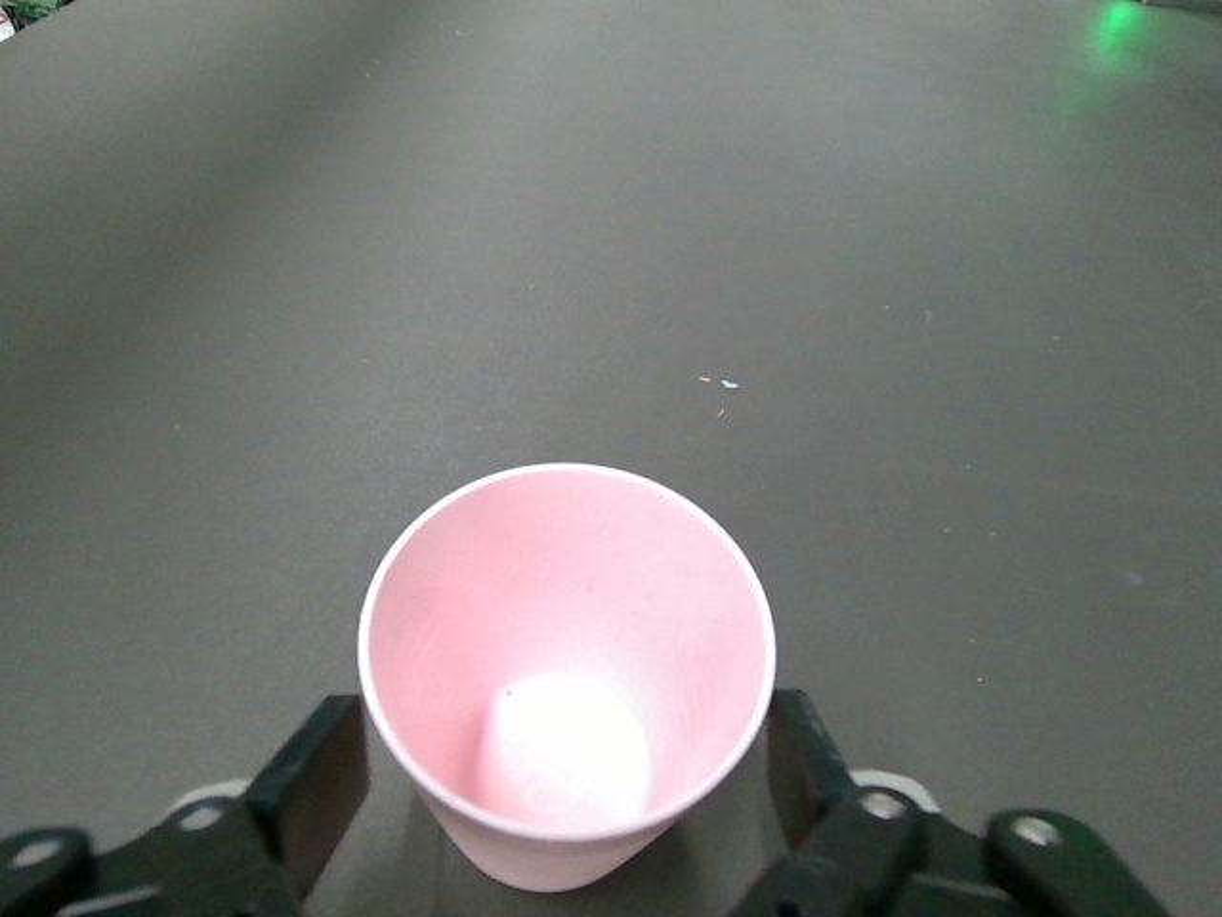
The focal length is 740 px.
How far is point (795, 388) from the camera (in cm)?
31.3
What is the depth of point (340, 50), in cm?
49.5
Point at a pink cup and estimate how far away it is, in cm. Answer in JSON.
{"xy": [569, 648], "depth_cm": 19.1}
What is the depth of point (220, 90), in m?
0.435
